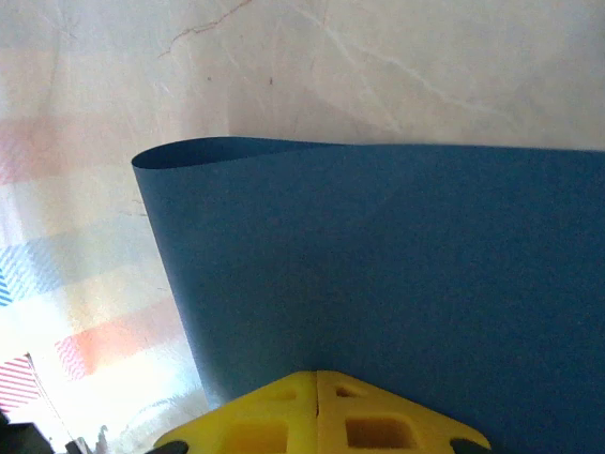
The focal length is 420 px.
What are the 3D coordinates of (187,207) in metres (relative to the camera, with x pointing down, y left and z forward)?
(-0.004, 0.025, 0.093)

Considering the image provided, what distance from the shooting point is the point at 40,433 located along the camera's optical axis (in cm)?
14.9

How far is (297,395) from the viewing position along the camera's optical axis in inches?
3.10

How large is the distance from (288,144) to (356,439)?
55 mm

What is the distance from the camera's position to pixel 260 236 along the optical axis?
84 millimetres

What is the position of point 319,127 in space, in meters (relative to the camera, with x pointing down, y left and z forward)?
(-0.017, -0.003, 0.075)

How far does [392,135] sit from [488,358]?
3.6 cm

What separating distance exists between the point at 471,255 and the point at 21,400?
0.825m

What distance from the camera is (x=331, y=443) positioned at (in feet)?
0.203

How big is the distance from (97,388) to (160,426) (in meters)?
0.113

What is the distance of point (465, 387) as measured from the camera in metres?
0.065

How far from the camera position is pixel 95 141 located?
159 mm

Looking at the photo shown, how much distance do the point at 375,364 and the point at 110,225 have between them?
5.30 inches

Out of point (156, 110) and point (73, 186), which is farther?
point (73, 186)

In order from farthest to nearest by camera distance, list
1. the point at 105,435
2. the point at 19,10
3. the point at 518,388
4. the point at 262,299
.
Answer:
the point at 105,435 → the point at 19,10 → the point at 262,299 → the point at 518,388

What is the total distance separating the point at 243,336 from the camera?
99 millimetres

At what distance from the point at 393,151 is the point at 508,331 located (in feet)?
0.098

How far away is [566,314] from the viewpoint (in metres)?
0.051

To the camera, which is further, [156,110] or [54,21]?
[54,21]

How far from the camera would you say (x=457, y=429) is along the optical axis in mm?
64

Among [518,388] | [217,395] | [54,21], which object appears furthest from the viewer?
[54,21]

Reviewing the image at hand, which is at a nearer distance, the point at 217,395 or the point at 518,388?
the point at 518,388

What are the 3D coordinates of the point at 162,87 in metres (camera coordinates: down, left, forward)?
(-0.037, 0.037, 0.111)
